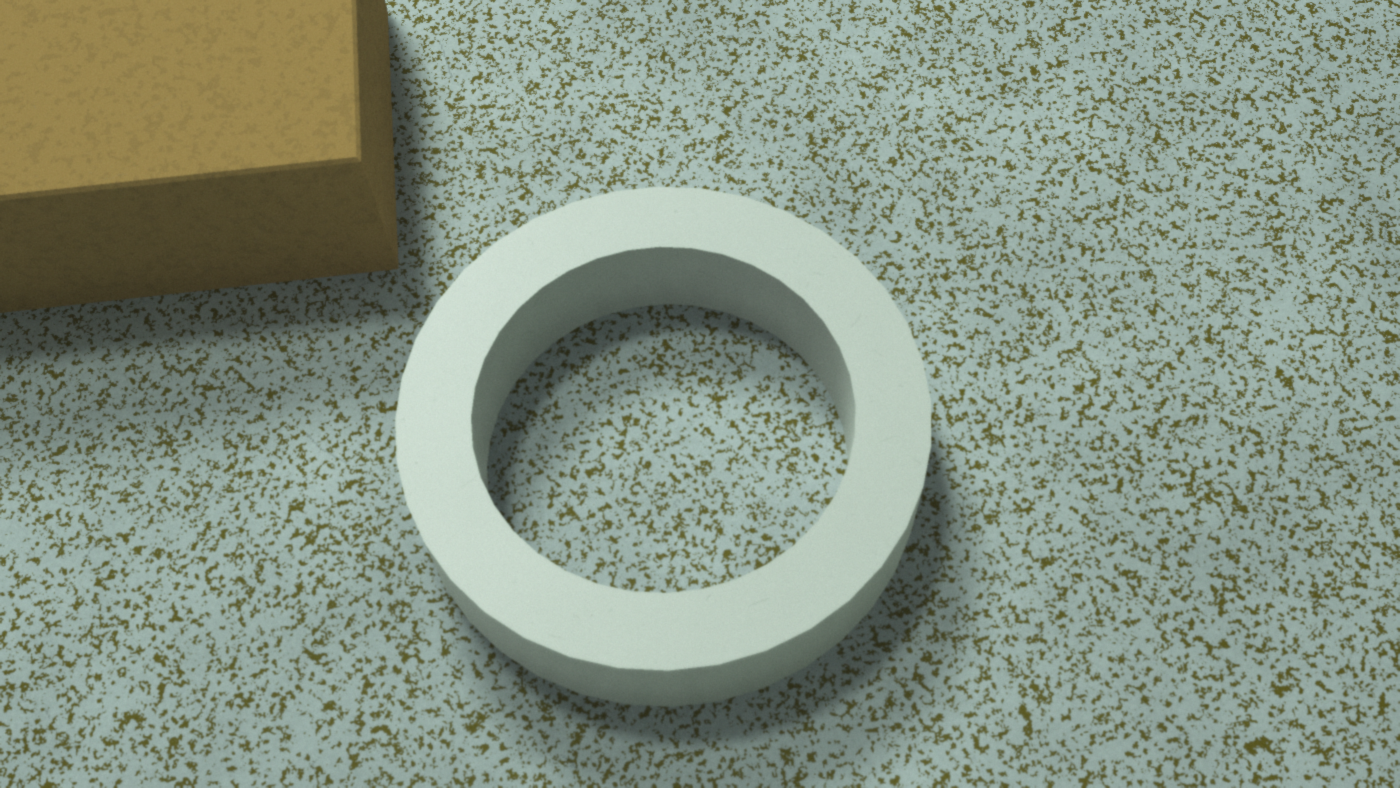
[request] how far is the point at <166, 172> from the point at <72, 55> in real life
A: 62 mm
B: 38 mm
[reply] B: 38 mm
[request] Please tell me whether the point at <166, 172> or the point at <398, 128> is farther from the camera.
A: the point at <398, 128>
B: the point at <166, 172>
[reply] A: the point at <398, 128>
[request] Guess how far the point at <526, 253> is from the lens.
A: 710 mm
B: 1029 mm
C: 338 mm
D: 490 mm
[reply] C: 338 mm
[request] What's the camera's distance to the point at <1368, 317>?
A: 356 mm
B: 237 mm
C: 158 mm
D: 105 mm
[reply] A: 356 mm
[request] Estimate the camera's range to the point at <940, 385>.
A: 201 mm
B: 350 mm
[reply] B: 350 mm
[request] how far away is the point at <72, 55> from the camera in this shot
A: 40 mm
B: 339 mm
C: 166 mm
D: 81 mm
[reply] B: 339 mm
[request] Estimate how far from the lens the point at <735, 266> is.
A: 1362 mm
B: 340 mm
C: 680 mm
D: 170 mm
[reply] B: 340 mm
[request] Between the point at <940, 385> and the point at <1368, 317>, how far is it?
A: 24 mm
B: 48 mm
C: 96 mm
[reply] C: 96 mm
